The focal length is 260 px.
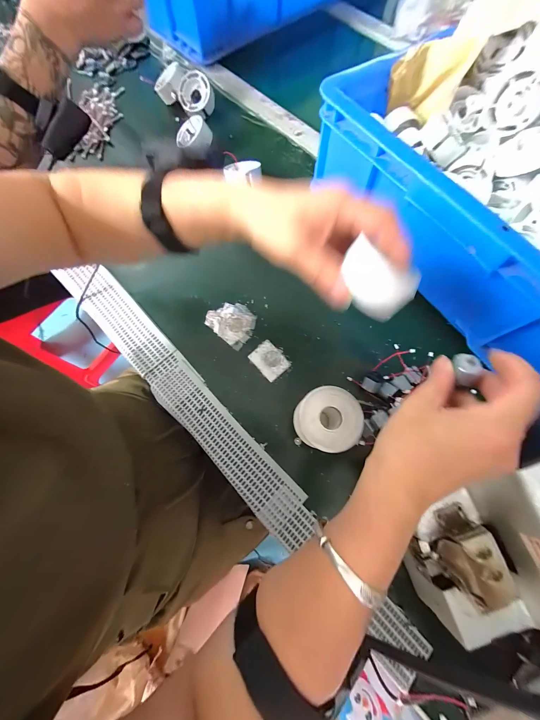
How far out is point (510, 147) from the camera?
0.994 ft

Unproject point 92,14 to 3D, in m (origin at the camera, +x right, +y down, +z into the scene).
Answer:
(-0.220, -0.430, 0.329)

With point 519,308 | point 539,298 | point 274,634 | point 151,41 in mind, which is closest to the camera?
point 274,634

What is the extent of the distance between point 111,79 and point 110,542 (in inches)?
29.01

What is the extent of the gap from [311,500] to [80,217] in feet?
1.196

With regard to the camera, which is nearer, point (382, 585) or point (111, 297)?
point (382, 585)

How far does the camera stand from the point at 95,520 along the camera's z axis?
18.9 centimetres

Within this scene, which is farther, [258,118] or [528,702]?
[258,118]

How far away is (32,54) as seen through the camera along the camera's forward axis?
1.032ft

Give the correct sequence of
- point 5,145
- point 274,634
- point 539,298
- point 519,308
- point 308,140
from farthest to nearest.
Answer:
point 308,140 → point 5,145 → point 519,308 → point 539,298 → point 274,634

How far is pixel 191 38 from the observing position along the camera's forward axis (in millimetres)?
466

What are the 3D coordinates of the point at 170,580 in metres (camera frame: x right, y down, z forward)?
(-0.121, 0.270, 0.323)

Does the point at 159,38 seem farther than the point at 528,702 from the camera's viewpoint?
Yes

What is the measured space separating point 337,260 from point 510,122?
319mm

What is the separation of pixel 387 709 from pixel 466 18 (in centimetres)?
103.1

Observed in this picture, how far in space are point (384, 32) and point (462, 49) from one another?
42.1 centimetres

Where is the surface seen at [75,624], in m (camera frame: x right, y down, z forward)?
(-0.116, 0.157, 0.157)

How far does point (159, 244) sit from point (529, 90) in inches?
16.41

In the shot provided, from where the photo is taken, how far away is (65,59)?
0.346m

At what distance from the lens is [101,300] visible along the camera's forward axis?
368 millimetres

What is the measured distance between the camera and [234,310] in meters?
0.361

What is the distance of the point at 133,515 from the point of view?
0.756ft

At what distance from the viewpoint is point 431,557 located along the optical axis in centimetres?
22.1
